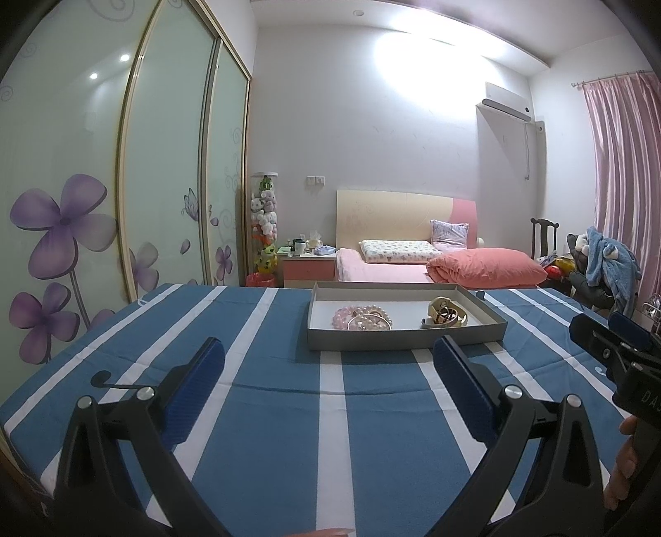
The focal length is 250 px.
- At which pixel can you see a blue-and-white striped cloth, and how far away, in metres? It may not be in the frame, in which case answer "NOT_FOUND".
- [265, 397], 0.25 m
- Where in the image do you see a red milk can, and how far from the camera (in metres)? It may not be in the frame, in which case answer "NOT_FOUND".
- NOT_FOUND
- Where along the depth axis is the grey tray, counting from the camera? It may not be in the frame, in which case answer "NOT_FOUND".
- I'd estimate 0.34 m.
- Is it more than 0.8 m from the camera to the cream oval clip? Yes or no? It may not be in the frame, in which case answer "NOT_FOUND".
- NOT_FOUND
